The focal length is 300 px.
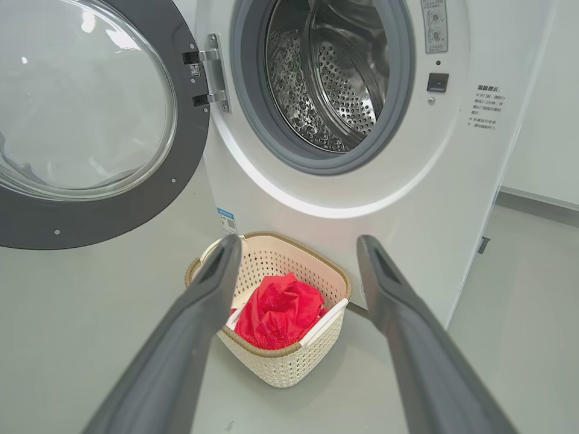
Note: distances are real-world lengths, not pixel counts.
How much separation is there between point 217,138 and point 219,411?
0.481 meters

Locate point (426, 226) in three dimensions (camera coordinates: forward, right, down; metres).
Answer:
(0.412, 0.189, 0.014)

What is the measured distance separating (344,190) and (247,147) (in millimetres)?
211

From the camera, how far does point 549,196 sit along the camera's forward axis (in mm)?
802

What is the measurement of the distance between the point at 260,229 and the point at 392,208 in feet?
1.057

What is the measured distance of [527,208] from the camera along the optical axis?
2.800 feet

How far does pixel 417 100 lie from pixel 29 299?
921 millimetres

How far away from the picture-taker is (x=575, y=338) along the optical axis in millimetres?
522

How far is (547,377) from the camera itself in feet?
1.541

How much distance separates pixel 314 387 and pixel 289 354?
0.451 ft

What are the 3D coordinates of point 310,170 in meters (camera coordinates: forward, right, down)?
(0.516, 0.035, -0.081)

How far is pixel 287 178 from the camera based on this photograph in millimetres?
559

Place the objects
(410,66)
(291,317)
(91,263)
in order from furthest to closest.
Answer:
(91,263), (291,317), (410,66)

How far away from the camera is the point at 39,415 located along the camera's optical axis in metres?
0.460

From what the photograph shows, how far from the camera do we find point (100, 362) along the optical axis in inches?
21.24

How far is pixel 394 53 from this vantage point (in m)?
0.343

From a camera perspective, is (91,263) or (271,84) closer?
(271,84)

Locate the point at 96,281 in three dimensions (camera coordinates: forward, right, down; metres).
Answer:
(0.736, -0.489, 0.163)

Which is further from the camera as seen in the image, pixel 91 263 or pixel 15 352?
pixel 91 263

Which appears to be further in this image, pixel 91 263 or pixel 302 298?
pixel 91 263

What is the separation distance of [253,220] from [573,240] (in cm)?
81.7

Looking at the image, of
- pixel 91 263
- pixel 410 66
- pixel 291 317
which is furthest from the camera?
pixel 91 263

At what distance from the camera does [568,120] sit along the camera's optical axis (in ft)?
2.251
